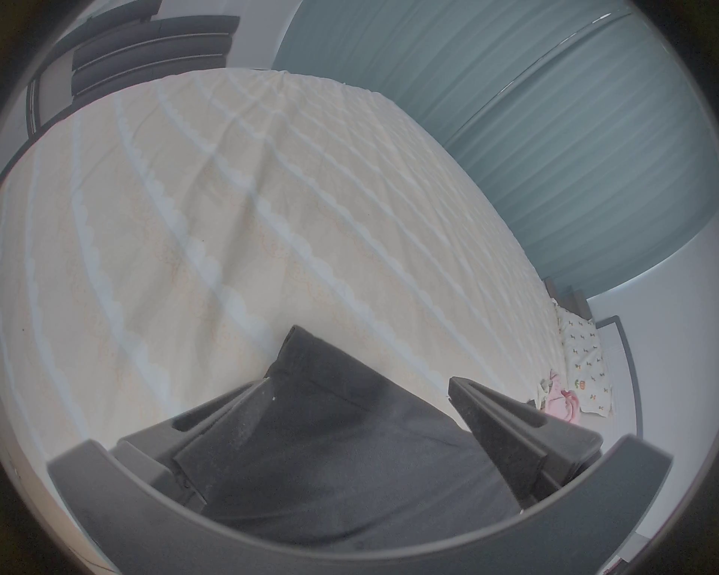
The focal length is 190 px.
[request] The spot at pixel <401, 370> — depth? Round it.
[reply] 18 cm
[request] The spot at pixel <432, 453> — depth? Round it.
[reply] 15 cm
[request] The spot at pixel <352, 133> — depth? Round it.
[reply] 34 cm
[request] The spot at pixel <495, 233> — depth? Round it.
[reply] 61 cm
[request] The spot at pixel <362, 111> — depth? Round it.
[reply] 44 cm
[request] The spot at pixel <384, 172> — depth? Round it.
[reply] 32 cm
